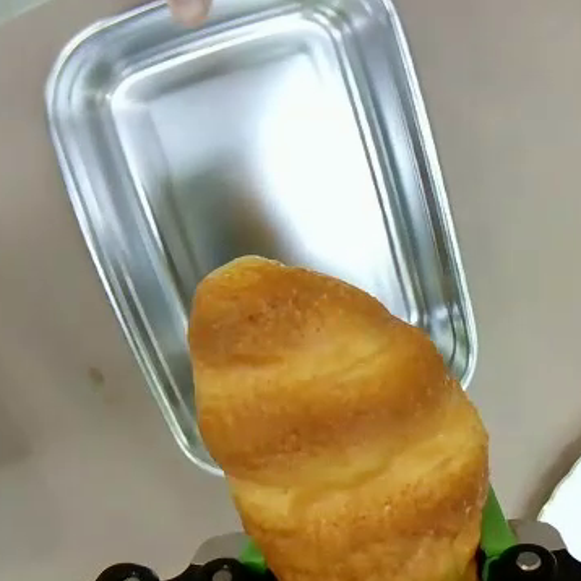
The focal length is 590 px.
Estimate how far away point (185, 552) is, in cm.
31.4
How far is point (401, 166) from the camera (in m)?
0.251
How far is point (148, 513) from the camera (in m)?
0.301
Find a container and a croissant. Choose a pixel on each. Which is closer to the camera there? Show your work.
Container: pixel (257, 150), depth ≈ 24.5 cm
Croissant: pixel (344, 476), depth ≈ 10.0 cm
Compare the depths: 10.0 < 24.5
Answer: croissant
